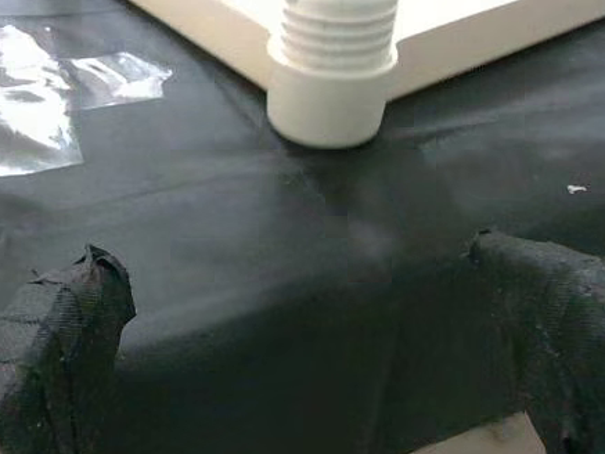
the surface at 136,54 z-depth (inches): 11
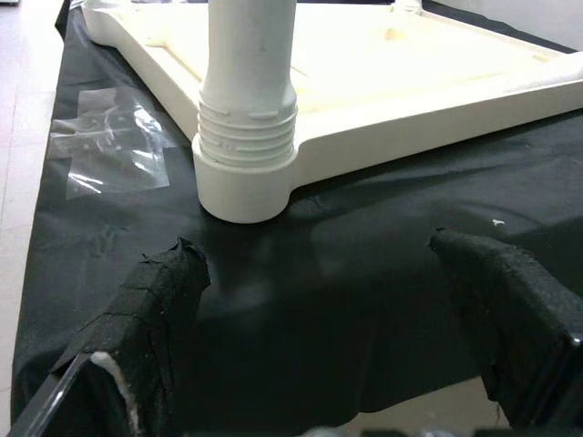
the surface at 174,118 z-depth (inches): 11
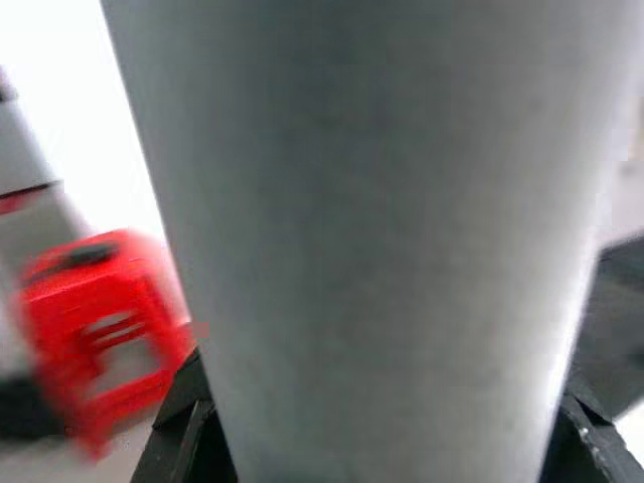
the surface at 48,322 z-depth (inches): 34
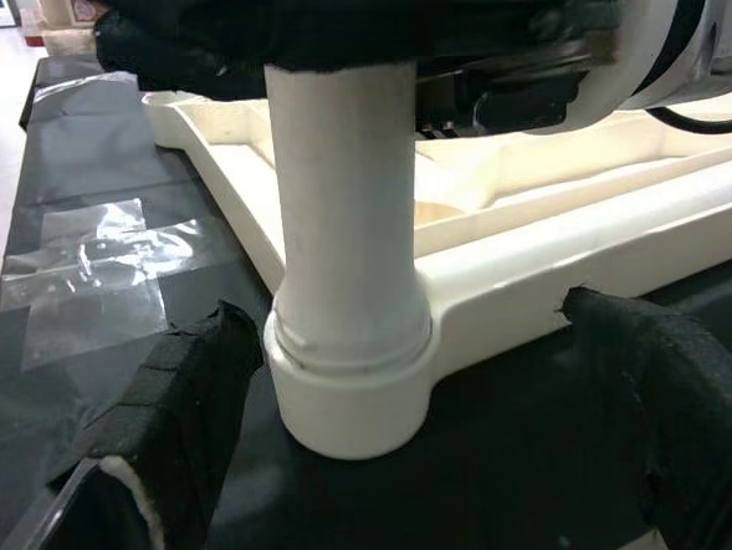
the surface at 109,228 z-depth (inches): 11
